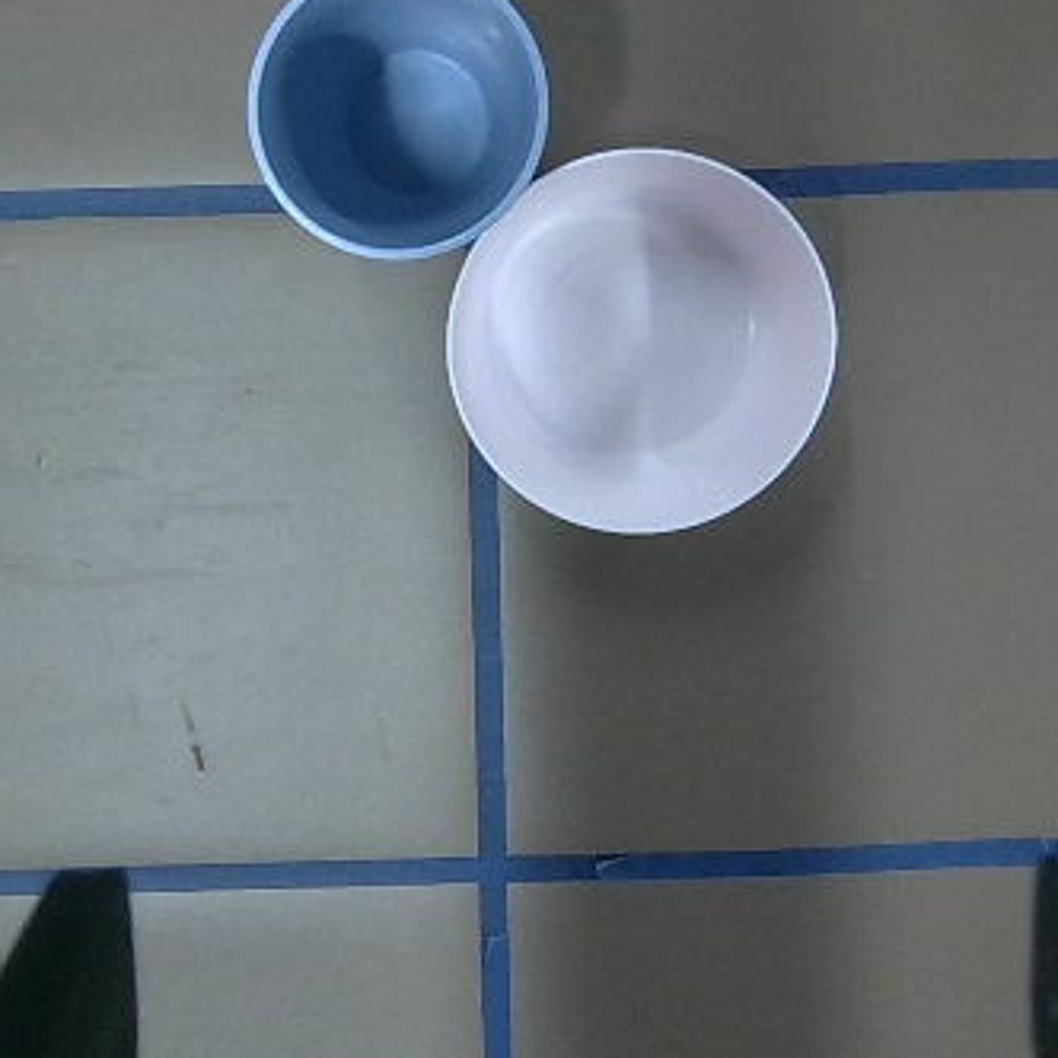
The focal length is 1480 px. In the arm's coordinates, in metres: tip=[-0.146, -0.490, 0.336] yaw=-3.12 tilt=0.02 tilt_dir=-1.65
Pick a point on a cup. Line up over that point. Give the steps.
Cup: pixel (396, 74)
Going straight down, the gripper lands at: (503, 465)
Error right in the picture ≈ -0.032 m
Error up in the picture ≈ 0.124 m
Picture right, in the arm's axes = (cos(yaw), sin(yaw)) = (cos(-3.12), sin(-3.12)) = (-1.000, -0.022)
Picture up, in the arm's axes = (-sin(yaw), cos(yaw)) = (0.022, -1.000)
Move = error right · picture right + error up · picture up = -0.032 · (-1.000, -0.022) + 0.124 · (0.022, -1.000) = (0.035, -0.123) m
New position = tip + move = (-0.146, -0.490) + (0.035, -0.123) = (-0.111, -0.613) m
Distance to move = √(0.035² + (-0.123)²) = 0.128 m
Already lined up (within 0.02 m)? 0.128 ≥ 0.02, so no
